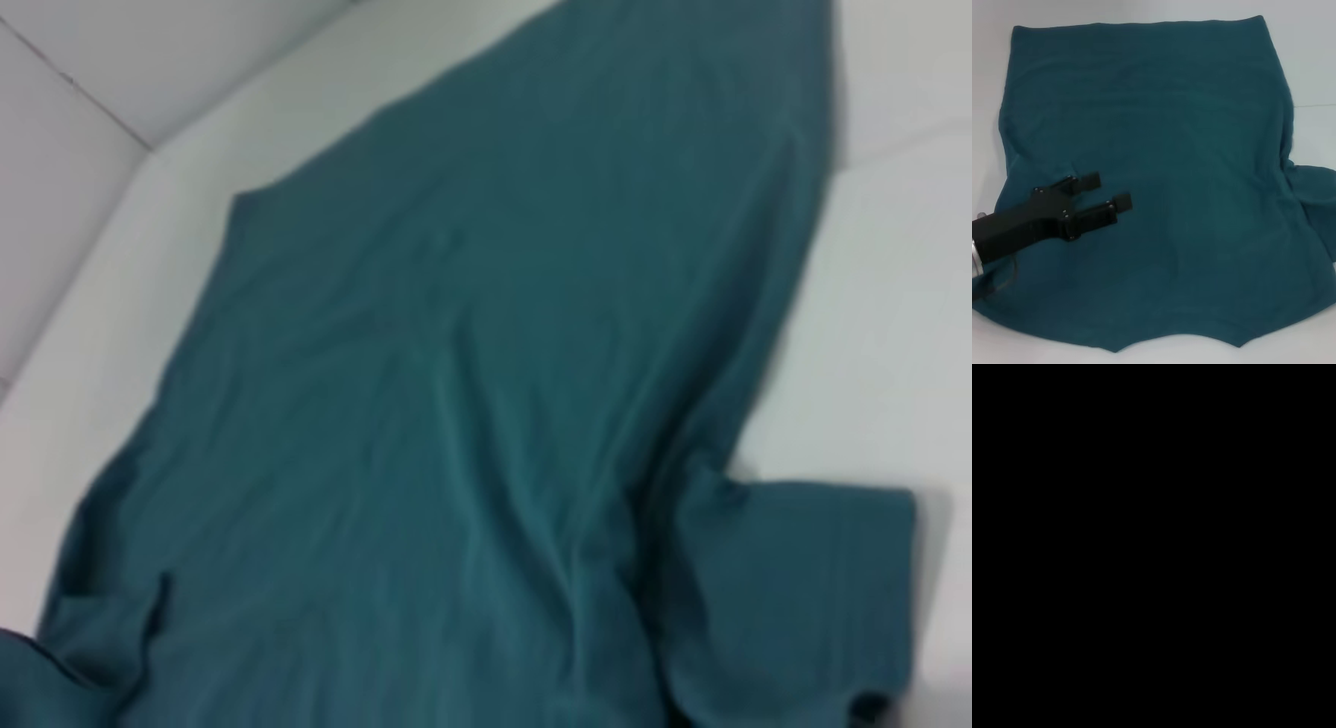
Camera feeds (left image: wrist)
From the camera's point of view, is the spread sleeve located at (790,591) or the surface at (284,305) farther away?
The surface at (284,305) is further away.
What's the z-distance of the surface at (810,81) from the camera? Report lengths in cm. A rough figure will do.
It's about 42 centimeters away.
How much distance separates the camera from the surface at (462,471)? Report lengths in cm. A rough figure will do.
Estimated at 41 centimeters.
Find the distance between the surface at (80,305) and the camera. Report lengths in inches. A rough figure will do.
The surface at (80,305) sits about 40 inches away.
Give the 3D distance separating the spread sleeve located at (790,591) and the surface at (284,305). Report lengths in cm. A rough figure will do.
My estimate is 46 centimeters.
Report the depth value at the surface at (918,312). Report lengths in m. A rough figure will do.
I'd estimate 0.31 meters.
